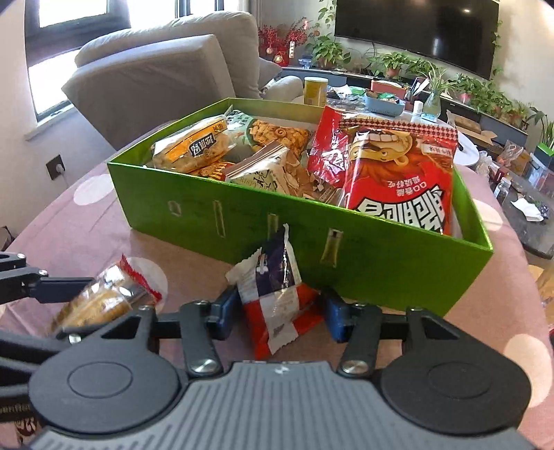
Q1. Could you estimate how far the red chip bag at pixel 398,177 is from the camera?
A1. Around 14.2cm.

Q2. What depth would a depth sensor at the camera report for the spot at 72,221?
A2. About 21.7cm from the camera.

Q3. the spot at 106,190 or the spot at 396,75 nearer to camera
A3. The spot at 106,190.

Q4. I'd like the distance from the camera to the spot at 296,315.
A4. Somewhere near 13.4cm.

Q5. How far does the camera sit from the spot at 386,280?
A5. About 14.3cm from the camera.

